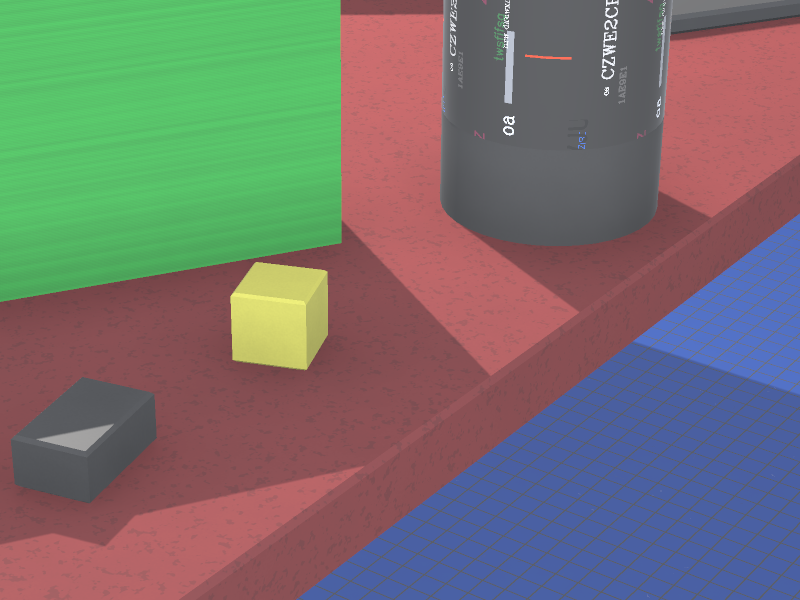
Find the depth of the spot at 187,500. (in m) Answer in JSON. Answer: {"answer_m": 0.604}
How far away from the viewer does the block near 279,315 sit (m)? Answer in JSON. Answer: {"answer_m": 0.669}
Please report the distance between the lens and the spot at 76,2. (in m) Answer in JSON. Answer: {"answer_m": 0.684}
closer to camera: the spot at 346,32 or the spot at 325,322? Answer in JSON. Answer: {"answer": "spot at 325,322"}
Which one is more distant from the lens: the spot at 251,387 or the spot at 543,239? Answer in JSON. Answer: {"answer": "spot at 543,239"}
